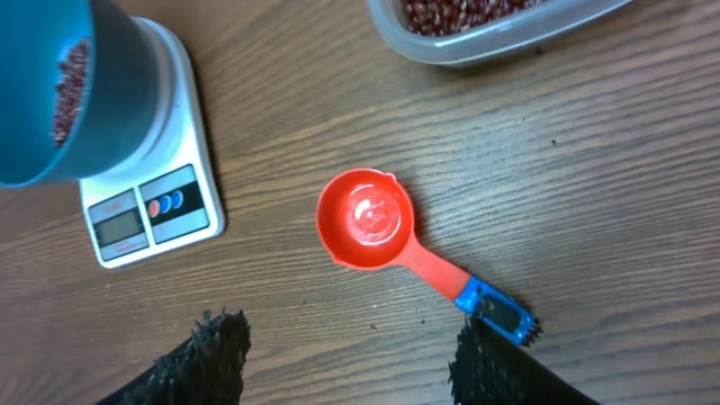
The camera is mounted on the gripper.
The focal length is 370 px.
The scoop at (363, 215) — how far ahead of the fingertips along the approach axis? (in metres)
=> 0.147 metres.
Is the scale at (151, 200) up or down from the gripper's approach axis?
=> Down.
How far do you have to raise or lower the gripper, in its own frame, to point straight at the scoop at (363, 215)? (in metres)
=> Down by 0.040 metres.
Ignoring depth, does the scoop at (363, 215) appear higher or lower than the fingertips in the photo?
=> Higher.
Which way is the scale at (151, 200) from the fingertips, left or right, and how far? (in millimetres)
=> Left by 183 millimetres.
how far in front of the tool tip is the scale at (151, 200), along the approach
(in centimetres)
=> 21.9 centimetres.
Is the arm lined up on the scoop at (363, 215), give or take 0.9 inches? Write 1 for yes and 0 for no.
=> 0
